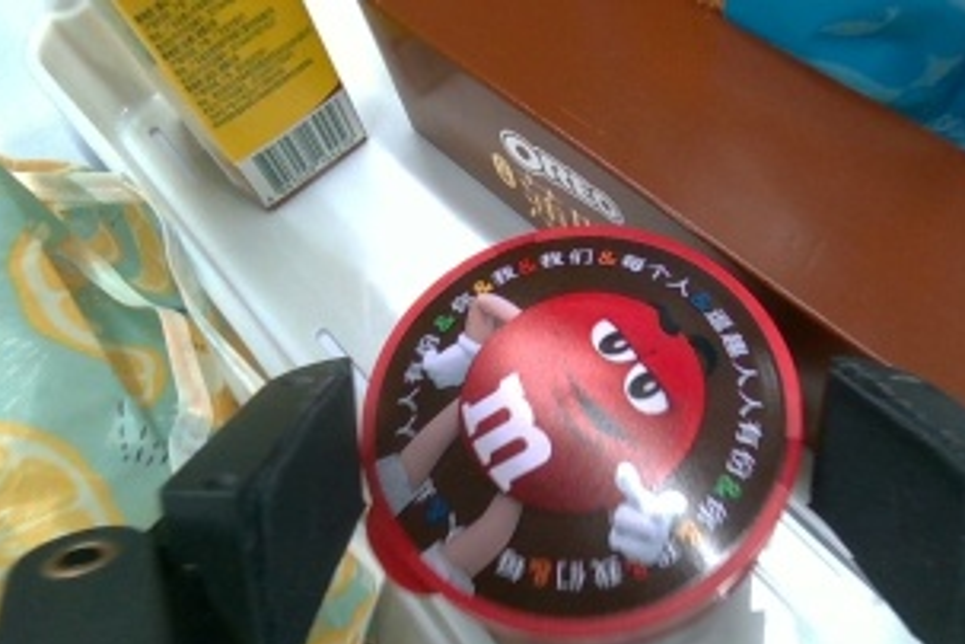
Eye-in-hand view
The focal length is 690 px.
In the picture, is moving to the brown biscuit box at pixel x=832, y=176 from the centre a move away from or towards the left edge?
Answer: away from
The brown biscuit box at pixel x=832, y=176 should sit in the middle of the final image. Adding canvas is not allowed, only trimming: which side, left or right?
Answer: left
